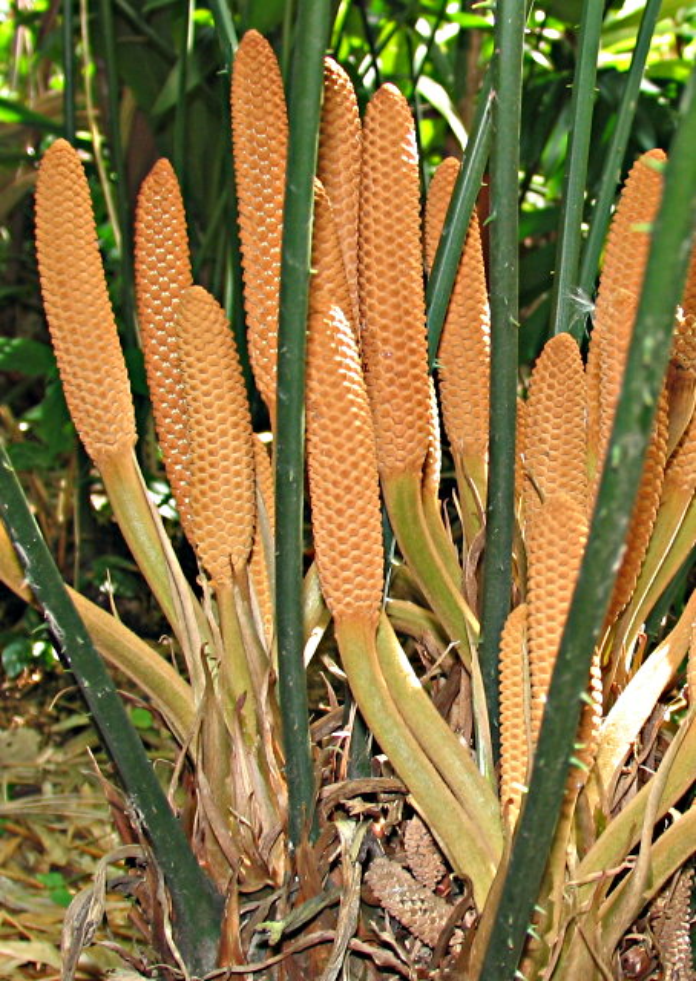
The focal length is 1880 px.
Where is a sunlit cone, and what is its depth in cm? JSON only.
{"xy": [259, 196], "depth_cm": 70.3}
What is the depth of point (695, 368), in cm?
72.8
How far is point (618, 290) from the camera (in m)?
0.697
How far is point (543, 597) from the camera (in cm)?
65.1
